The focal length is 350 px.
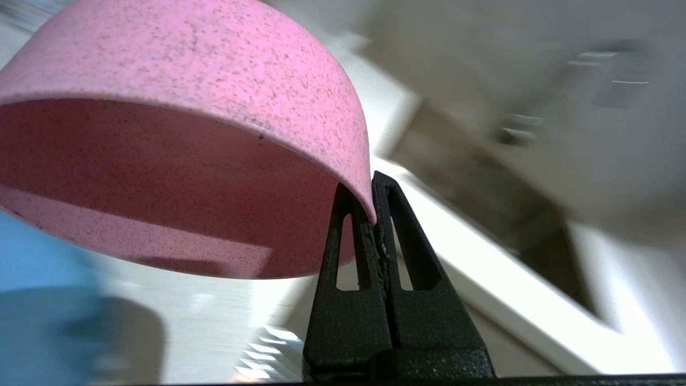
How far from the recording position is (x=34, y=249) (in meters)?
0.258

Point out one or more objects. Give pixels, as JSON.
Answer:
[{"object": "pink bowl", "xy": [177, 134]}]
